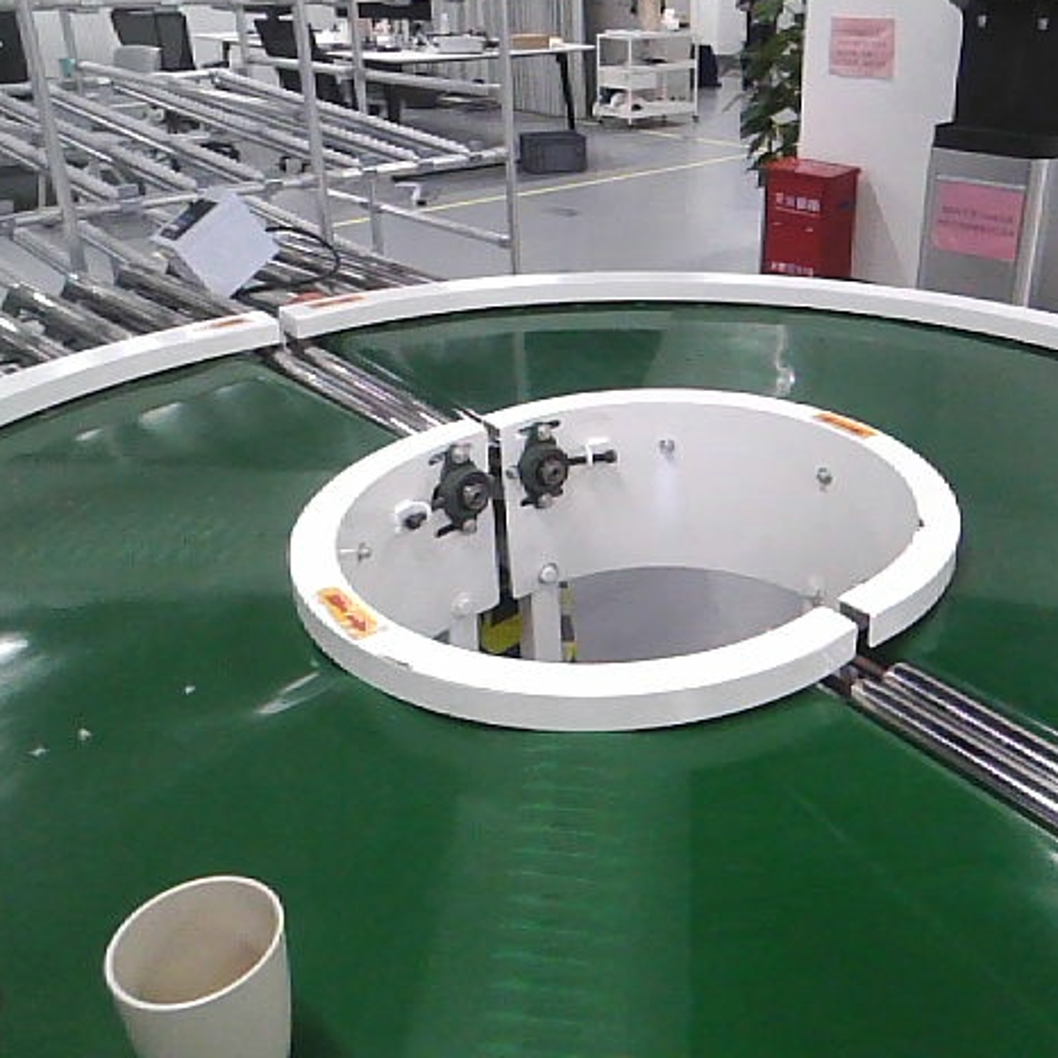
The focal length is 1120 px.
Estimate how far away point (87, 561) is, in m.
1.058
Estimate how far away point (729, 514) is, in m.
1.379
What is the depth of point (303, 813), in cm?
76.0
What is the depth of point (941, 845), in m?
0.733
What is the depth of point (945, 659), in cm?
92.4
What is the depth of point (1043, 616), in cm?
99.0
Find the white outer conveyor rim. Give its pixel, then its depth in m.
(779, 300), 1.795 m
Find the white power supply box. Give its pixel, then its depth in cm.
(223, 239), 200.5 cm
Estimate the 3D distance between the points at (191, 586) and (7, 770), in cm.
25.4
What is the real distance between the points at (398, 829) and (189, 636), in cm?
33.3
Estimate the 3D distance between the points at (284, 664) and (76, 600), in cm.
22.7
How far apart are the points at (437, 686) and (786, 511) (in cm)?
60.6
